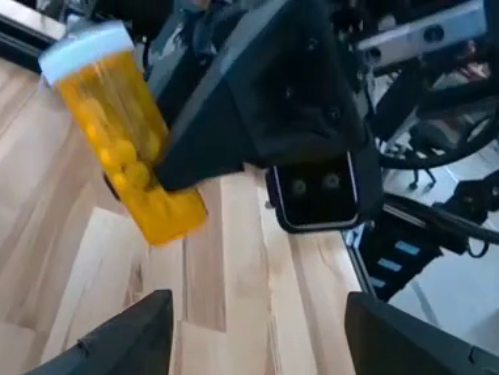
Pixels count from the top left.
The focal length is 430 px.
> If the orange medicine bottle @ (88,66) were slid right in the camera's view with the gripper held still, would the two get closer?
Yes
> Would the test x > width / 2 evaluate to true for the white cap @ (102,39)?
No
